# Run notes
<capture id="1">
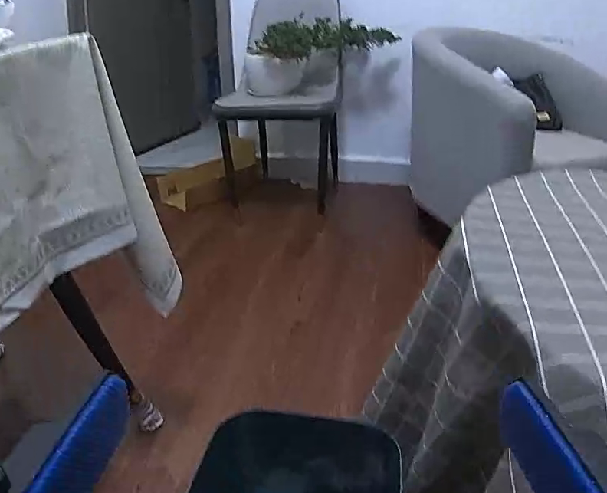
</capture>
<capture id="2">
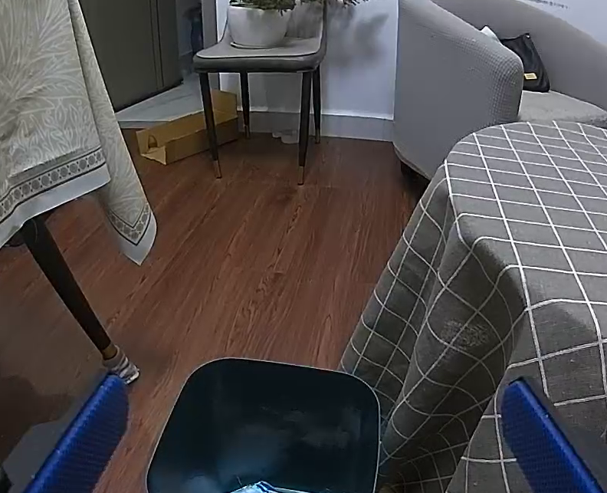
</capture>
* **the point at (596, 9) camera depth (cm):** 144
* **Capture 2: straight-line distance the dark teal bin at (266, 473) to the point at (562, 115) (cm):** 117
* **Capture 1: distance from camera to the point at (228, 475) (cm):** 56
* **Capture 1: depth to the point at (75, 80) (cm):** 52
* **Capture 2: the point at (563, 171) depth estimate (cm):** 43
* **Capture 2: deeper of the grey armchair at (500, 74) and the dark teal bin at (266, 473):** grey armchair
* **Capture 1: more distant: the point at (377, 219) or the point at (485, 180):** point at (377, 219)
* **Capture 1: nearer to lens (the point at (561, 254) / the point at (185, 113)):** point at (561, 254)
